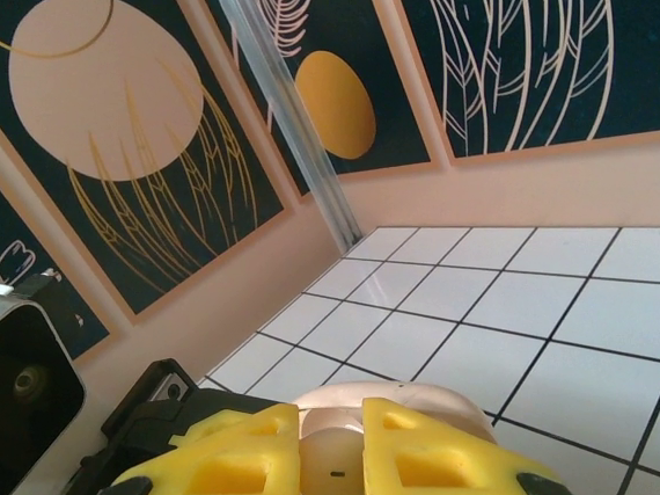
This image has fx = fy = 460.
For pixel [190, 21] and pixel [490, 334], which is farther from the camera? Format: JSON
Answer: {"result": "pixel [190, 21]"}
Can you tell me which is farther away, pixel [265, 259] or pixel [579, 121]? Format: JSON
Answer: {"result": "pixel [265, 259]"}
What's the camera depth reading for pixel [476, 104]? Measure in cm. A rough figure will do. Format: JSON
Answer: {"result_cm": 58}
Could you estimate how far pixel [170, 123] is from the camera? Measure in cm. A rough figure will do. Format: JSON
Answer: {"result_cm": 69}
